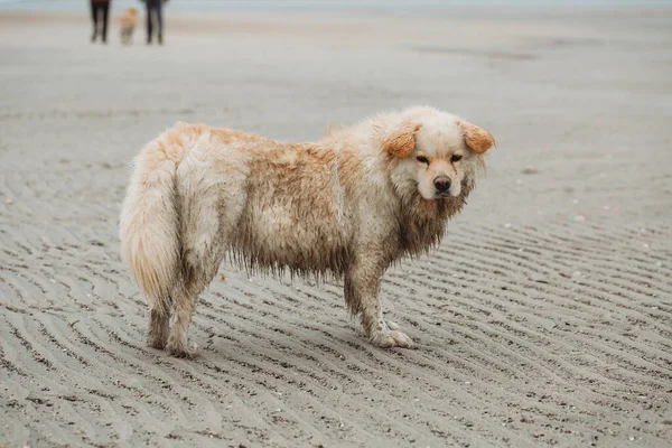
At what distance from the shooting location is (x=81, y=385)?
593cm

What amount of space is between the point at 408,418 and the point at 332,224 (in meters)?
1.66

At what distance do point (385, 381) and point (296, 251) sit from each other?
113 cm

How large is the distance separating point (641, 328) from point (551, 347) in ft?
2.63

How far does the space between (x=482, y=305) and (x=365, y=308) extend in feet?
4.34

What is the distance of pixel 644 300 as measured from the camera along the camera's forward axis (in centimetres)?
780

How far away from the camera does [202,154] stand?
21.2ft

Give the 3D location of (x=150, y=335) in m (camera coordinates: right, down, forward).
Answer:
(-1.26, 0.76, 6.68)

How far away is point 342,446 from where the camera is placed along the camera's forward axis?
521cm

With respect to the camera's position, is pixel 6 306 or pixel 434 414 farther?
pixel 6 306

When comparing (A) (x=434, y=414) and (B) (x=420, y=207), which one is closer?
(A) (x=434, y=414)

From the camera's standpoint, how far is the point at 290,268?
6.91 metres

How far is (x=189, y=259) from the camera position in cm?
645

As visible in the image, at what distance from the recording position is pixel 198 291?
21.5ft

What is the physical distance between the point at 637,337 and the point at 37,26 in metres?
38.6

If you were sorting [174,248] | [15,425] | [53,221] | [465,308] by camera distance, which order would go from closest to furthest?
1. [15,425]
2. [174,248]
3. [465,308]
4. [53,221]

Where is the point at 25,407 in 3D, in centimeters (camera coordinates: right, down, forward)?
(-175, 103, 555)

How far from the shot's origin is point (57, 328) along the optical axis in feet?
23.0

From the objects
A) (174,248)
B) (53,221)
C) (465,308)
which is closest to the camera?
(174,248)

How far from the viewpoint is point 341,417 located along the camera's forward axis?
5.60 meters

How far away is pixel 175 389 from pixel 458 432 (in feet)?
5.68

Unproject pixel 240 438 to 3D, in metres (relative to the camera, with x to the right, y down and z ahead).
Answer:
(-0.51, 1.14, 5.25)

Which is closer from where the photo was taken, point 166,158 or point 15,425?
point 15,425
